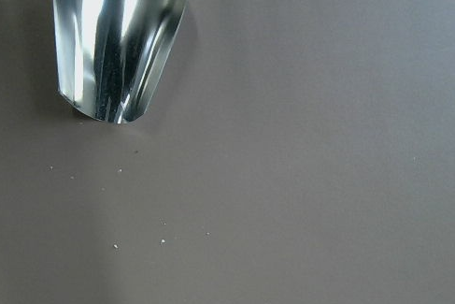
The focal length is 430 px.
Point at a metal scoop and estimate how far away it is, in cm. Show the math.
Location: (117, 17)
Edges: (56, 46), (171, 46)
Apparent size = 171 − 56 = 115 px
Actual size ≈ 8.5 cm
Distance from the camera = focal length × actual size / apparent size = 430 × 8.5 / 115 = 31.8 cm
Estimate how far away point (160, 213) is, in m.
0.357
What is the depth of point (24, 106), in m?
0.348
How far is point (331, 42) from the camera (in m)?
0.352
